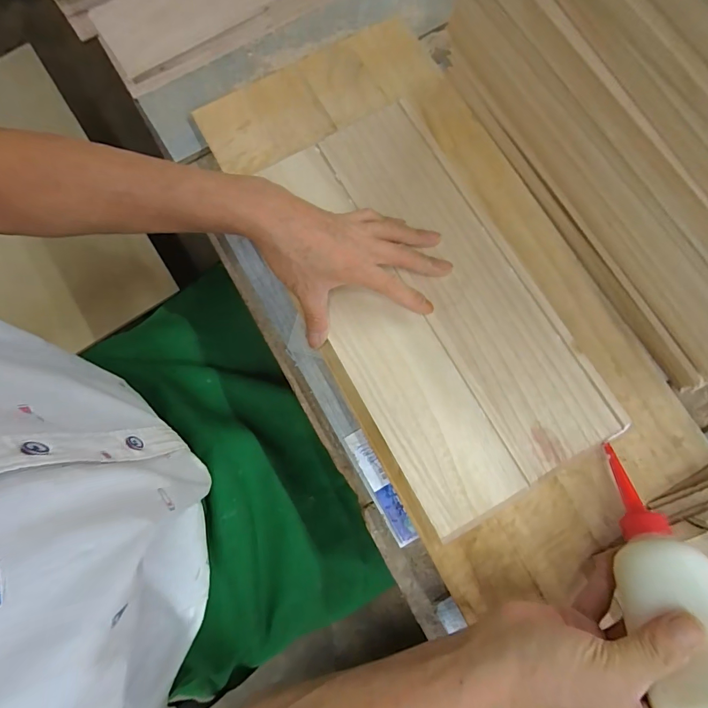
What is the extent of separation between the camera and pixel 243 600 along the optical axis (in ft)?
1.18

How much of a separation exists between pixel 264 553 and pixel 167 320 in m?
0.28

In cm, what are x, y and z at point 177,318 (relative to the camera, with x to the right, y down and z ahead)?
(-21.1, -4.3, 47.2)

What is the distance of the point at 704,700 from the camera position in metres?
0.21

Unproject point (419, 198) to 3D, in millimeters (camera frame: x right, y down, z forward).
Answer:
(63, -150, 381)

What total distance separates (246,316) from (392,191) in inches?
8.92

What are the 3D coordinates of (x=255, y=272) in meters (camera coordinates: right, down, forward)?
(-0.097, -0.080, 0.387)

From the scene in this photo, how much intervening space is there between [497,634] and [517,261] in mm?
296

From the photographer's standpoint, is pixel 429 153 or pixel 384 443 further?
pixel 429 153

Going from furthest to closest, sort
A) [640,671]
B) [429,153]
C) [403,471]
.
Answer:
[429,153]
[403,471]
[640,671]

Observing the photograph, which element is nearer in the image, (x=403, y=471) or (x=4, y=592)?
(x=4, y=592)

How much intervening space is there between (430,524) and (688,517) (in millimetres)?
194

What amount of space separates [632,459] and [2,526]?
16.62 inches

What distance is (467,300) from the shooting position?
0.36 metres

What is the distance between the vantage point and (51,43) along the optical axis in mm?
1335

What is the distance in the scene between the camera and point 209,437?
1.301 ft

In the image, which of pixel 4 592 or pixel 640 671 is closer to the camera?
pixel 4 592

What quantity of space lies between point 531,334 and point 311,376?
201 millimetres

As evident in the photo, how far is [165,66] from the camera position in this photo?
426 mm

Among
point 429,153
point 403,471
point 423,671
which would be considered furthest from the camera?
point 429,153

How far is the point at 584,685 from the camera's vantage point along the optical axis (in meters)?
0.22

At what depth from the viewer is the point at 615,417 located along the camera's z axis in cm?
33.5

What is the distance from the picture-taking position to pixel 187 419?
0.39 metres
